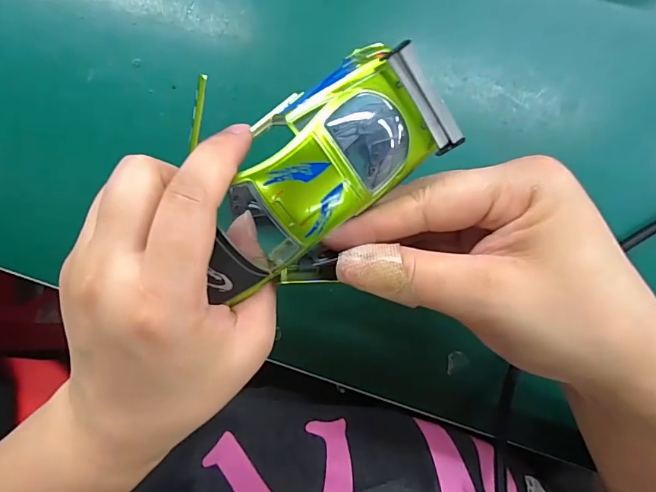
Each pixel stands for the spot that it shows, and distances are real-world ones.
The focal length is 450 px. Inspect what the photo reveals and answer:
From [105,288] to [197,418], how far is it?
69 mm

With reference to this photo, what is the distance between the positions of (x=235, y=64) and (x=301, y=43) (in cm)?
4.1

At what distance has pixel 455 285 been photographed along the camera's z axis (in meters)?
0.16

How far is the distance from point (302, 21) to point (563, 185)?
17.4 centimetres

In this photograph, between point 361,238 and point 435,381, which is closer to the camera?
point 361,238

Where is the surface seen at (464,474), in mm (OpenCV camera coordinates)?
(69, 117, 247)

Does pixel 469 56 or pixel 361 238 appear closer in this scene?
pixel 361 238

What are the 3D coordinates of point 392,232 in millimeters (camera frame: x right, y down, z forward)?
(25, -6, 177)

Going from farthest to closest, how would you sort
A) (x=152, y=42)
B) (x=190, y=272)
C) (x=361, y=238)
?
1. (x=152, y=42)
2. (x=361, y=238)
3. (x=190, y=272)

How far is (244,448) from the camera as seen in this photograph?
26.3 cm

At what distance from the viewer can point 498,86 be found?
25.7cm

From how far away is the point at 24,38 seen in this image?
24.6 cm

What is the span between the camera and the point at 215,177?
0.482 feet

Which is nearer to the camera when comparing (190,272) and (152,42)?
(190,272)

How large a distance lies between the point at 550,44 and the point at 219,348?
0.790 ft

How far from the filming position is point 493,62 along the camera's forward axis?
0.26 meters

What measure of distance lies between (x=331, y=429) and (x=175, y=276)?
15.9 centimetres

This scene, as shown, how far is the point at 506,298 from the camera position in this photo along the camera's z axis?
0.15m

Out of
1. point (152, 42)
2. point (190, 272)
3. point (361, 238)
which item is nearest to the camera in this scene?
point (190, 272)

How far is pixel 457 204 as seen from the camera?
16.8 centimetres

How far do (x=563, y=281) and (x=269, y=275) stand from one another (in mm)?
103

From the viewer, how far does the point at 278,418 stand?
26.4cm

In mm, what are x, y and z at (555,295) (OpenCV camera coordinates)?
(72, 15, 153)
